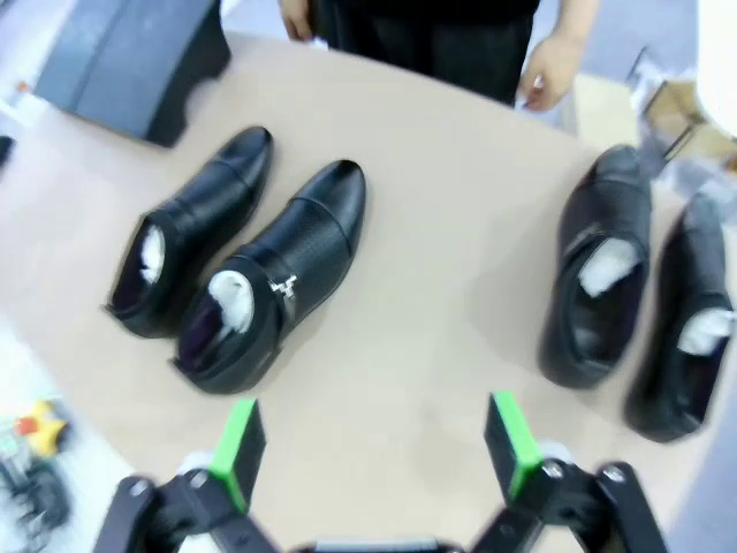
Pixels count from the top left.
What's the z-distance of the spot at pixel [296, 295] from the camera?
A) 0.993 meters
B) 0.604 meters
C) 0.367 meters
C
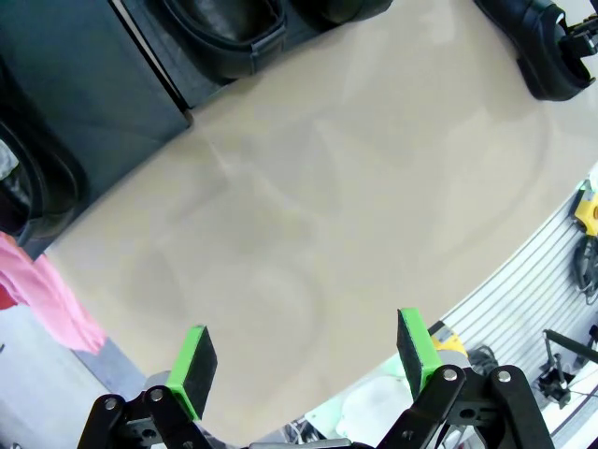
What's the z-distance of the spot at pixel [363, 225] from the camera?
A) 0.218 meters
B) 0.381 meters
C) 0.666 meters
B
